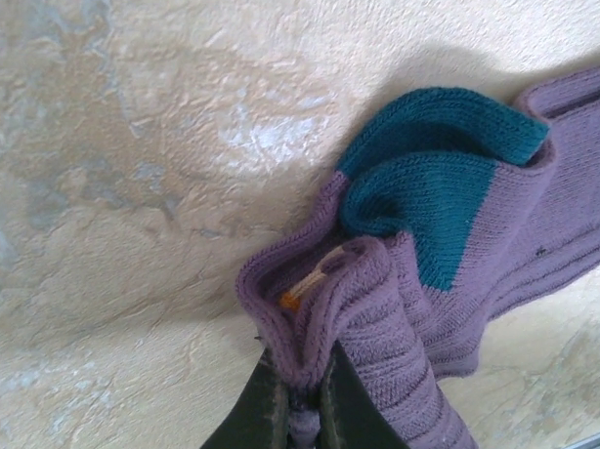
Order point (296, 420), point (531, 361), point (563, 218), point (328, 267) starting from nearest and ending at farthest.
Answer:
point (296, 420) < point (328, 267) < point (563, 218) < point (531, 361)

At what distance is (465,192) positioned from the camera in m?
0.10

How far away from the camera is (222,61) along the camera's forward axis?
77 mm

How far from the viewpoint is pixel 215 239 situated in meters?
0.09

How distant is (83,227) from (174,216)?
0.02 m

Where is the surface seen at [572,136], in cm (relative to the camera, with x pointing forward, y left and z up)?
(11.7, -8.4, 2.7)

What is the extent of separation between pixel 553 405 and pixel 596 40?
20.7cm

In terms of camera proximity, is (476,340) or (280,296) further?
(476,340)

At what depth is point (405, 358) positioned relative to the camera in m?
0.10

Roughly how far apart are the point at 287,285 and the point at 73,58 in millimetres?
65

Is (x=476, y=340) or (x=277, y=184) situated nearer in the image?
(x=277, y=184)

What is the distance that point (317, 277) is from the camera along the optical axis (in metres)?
0.09

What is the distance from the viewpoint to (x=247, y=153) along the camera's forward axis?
8.8 cm

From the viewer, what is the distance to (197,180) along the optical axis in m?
0.09

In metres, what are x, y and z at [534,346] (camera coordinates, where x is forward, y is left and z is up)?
(0.186, -0.114, -0.060)

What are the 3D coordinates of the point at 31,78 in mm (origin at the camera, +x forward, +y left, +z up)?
(66, 48, 26)

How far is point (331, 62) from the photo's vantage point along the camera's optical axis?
86 millimetres

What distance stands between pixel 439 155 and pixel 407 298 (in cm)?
4.1

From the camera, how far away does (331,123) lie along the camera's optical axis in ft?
0.30

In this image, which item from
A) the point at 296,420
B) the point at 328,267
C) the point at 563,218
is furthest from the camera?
the point at 563,218

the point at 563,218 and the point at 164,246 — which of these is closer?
the point at 164,246

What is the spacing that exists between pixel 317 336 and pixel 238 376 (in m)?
0.05
